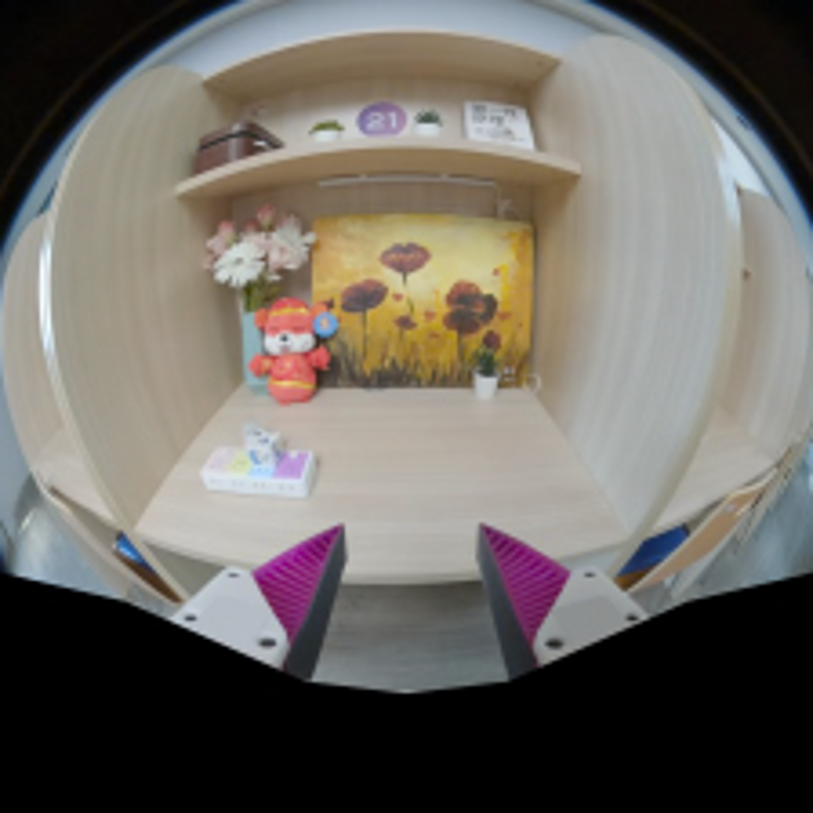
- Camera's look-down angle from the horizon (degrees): 30°
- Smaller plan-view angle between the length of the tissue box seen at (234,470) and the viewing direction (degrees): 89°
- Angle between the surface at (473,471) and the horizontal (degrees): 0°
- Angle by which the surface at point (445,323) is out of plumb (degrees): 10°
